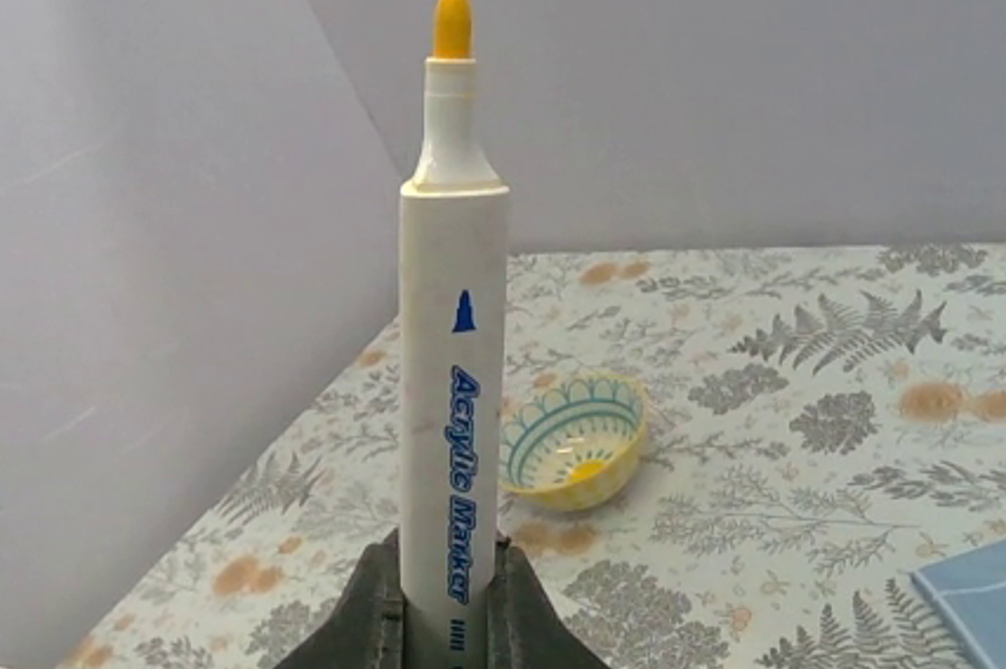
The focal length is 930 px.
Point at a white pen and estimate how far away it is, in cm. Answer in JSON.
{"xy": [455, 194], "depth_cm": 10.1}
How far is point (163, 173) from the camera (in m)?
0.875
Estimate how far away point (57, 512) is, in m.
0.847
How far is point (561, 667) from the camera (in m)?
0.094
